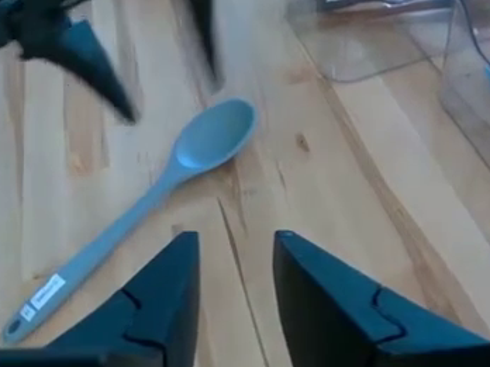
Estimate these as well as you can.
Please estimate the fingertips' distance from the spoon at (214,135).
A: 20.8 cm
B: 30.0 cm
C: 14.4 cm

B: 30.0 cm

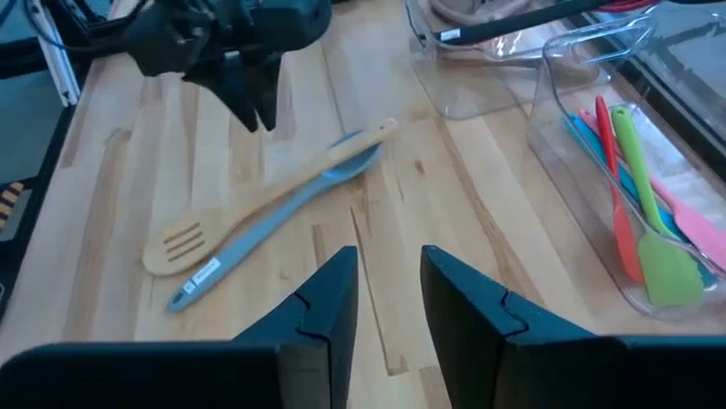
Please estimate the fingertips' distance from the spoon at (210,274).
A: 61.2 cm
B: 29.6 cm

B: 29.6 cm

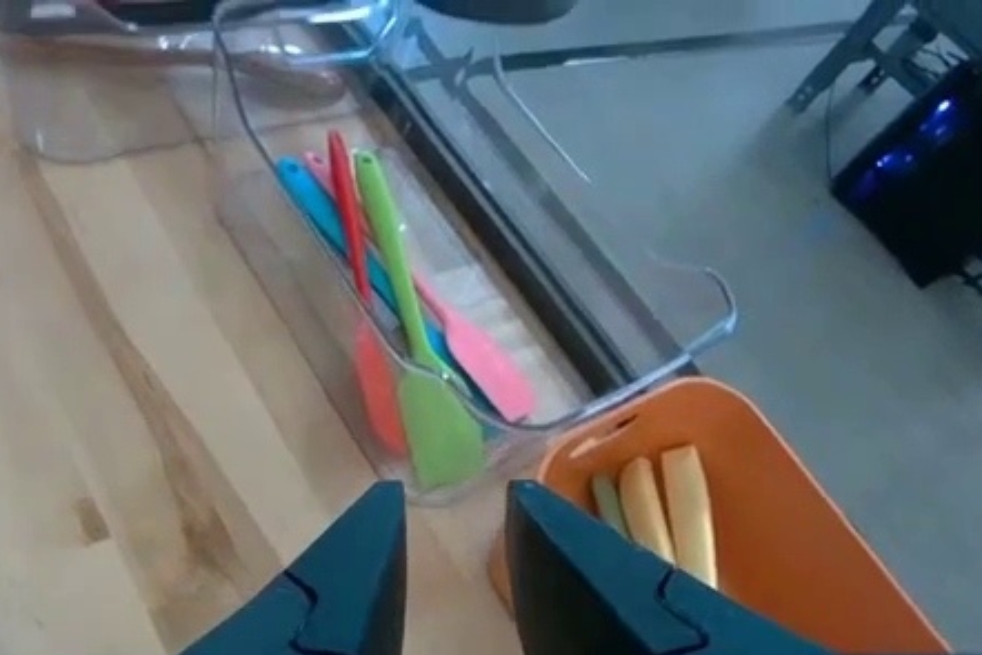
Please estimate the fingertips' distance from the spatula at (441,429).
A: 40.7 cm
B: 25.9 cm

B: 25.9 cm

